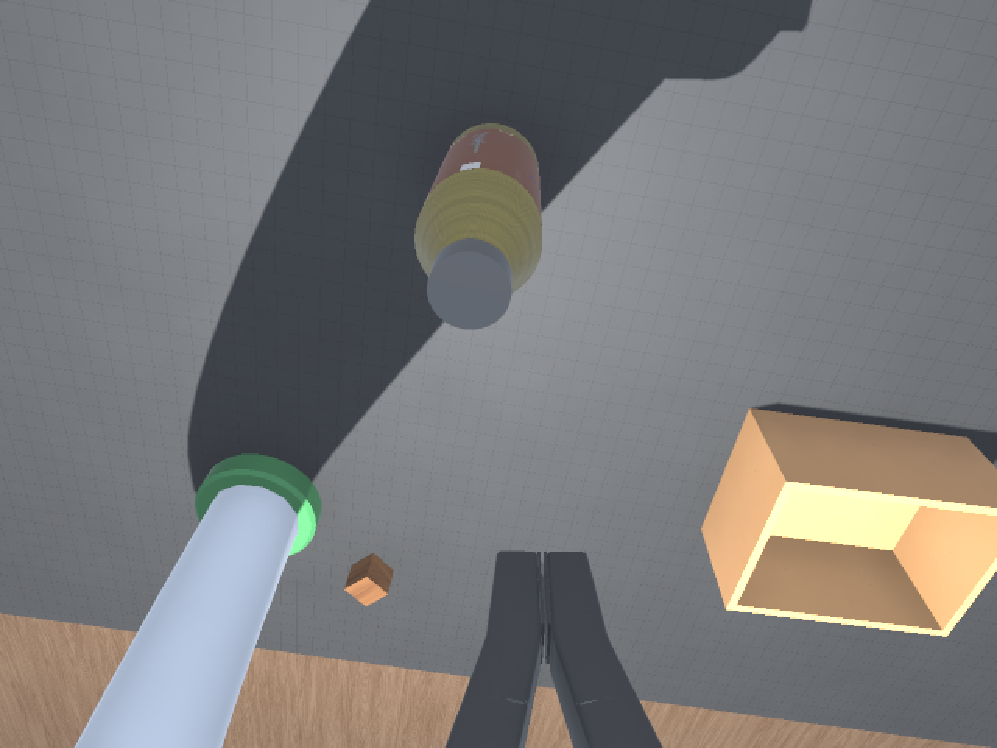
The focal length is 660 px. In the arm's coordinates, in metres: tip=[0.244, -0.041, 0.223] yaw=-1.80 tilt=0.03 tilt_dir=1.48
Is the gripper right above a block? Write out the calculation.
Block: at (369, 580)
Where the gripper would land: (533, 215)
Gap right in the image ≈ -0.119 m
Gap up in the image ≈ -0.283 m
Image right, in the arm's axes = (cos(yaw), sin(yaw)) = (cos(-1.80), sin(-1.80)) = (-0.227, -0.974)
Image up, in the arm's axes = (-sin(yaw), cos(yaw)) = (0.974, -0.227)
Move = gap right × image right + gap up × image up = -0.119 × (-0.227, -0.974) + (-0.283) × (0.974, -0.227) = (-0.249, 0.180) m
Goal = tip + move = (0.244, -0.041) + (-0.249, 0.180) = (-0.005, 0.139) m
Length of the move = √((-0.249)² + 0.180²) = 0.307 m
Lined up (within 0.02 m)? 0.307 ≥ 0.02, so no
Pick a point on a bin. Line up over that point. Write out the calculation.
Bin: at (852, 536)
Where the gripper would land: (533, 215)
Gap right in the image ≈ 0.248 m
Gap up in the image ≈ -0.243 m
Image right, in the arm's axes = (cos(yaw), sin(yaw)) = (cos(-1.80), sin(-1.80)) = (-0.227, -0.974)
Image up, in the arm's axes = (-sin(yaw), cos(yaw)) = (0.974, -0.227)
Move = gap right × image right + gap up × image up = 0.248 × (-0.227, -0.974) + (-0.243) × (0.974, -0.227) = (-0.293, -0.186) m
Goal = tip + move = (0.244, -0.041) + (-0.293, -0.186) = (-0.049, -0.227) m
Length of the move = √((-0.293)² + (-0.186)²) = 0.347 m
Lined up to begin with (within 0.02 m)? 0.347 ≥ 0.02, so no
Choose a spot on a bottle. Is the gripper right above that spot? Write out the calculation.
Bottle: at (480, 226)
Where the gripper would land: (533, 215)
Gap right in the image ≈ -0.022 m
Gap up in the image ≈ 0.039 m
Image right, in the arm's axes = (cos(yaw), sin(yaw)) = (cos(-1.80), sin(-1.80)) = (-0.227, -0.974)
Image up, in the arm's axes = (-sin(yaw), cos(yaw)) = (0.974, -0.227)
Move = gap right × image right + gap up × image up = -0.022 × (-0.227, -0.974) + 0.039 × (0.974, -0.227) = (0.043, 0.013) m
Goal = tip + move = (0.244, -0.041) + (0.043, 0.013) = (0.287, -0.028) m
Length of the move = √(0.043² + 0.013²) = 0.045 m
Lined up (within 0.02 m)? 0.045 ≥ 0.02, so no
